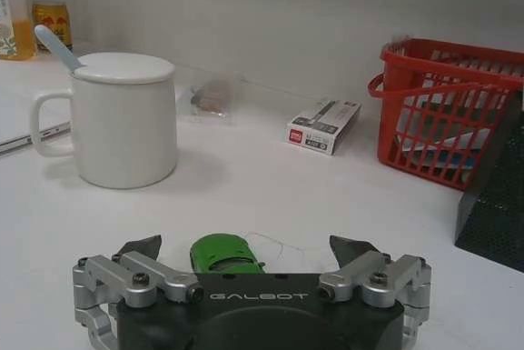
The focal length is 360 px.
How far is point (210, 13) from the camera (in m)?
0.623
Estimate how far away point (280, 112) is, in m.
0.503
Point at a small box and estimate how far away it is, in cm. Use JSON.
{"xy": [323, 125], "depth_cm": 41.1}
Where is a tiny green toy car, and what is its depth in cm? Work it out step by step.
Position in the image: (225, 254)
Edge pixels: (190, 254), (253, 254)
Size in pixels = 253 − 190 = 63 px
Actual size ≈ 3.9 cm
Distance from the camera = focal length × actual size ÷ size in pixels = 360 × 3.9 ÷ 63 = 22.3 cm
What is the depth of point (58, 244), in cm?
23.7
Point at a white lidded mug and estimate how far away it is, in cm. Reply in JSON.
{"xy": [123, 117], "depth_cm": 27.2}
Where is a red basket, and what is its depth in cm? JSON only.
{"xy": [451, 114], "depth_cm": 31.5}
